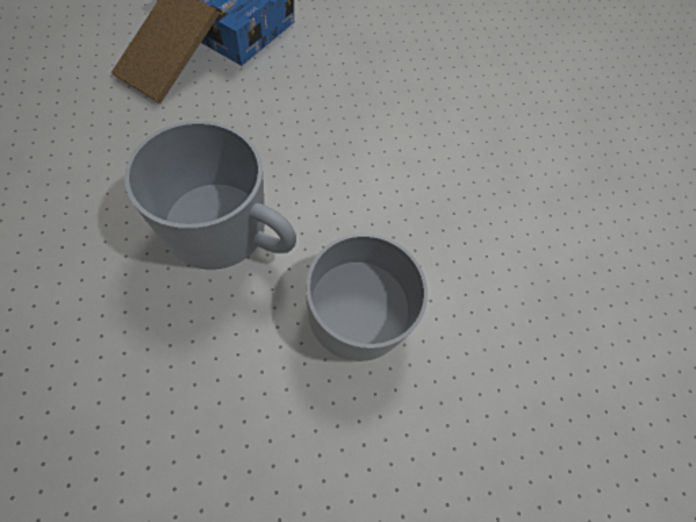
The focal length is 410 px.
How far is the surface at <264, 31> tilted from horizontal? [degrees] about 90 deg
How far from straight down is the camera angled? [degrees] about 26 deg
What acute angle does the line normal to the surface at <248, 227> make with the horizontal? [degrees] about 4 deg
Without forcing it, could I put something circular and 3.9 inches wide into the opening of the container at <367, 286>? no
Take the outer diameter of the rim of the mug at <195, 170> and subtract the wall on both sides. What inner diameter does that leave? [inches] about 2.8 inches
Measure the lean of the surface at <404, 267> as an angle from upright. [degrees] about 2 deg
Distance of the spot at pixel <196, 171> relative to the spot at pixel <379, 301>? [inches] about 6.0 inches
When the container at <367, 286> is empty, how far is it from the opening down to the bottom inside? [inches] about 1.3 inches
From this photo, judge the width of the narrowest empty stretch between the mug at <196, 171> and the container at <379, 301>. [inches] about 0.7 inches
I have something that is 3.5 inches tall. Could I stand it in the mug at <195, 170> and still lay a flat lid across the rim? no
